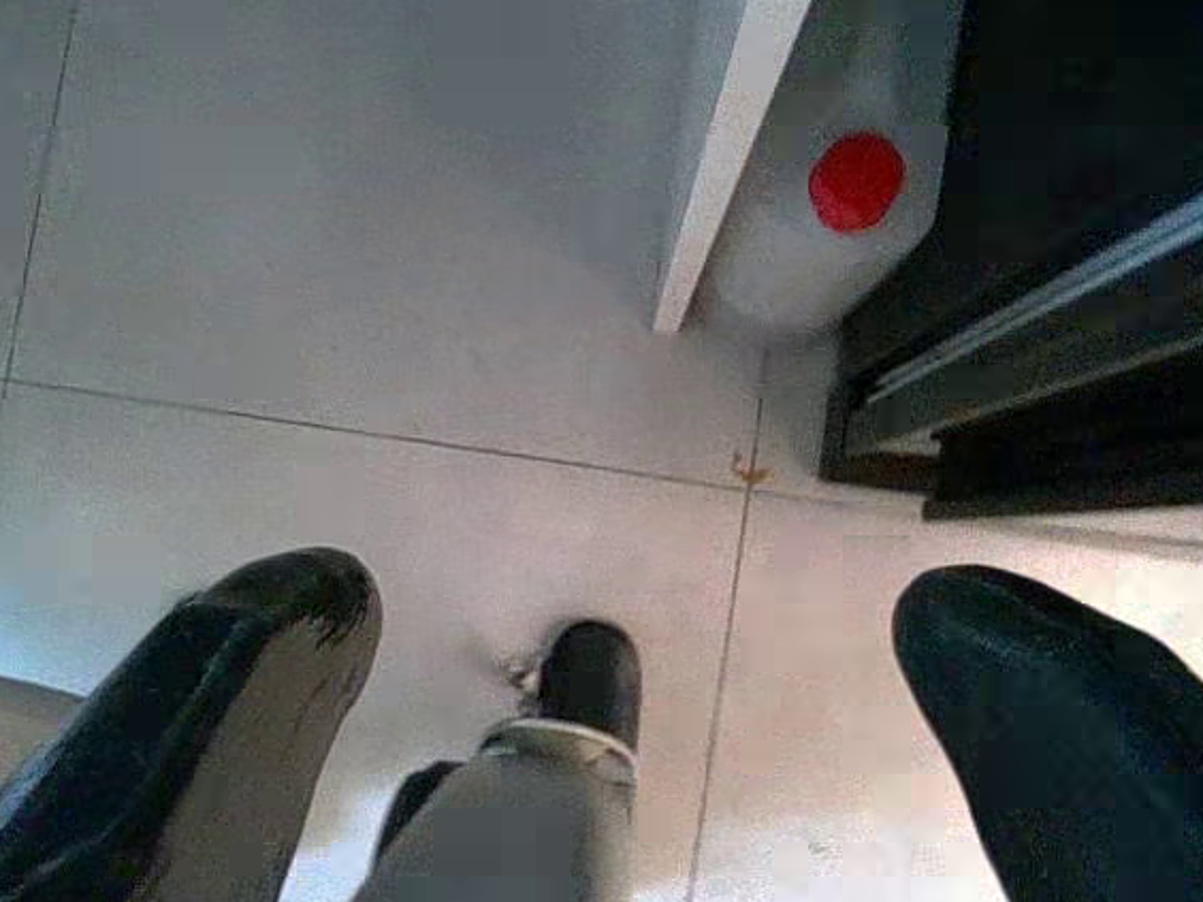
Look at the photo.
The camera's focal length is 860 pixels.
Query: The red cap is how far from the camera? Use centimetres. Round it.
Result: Approx. 42 cm
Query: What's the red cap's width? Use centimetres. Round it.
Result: Approx. 4 cm
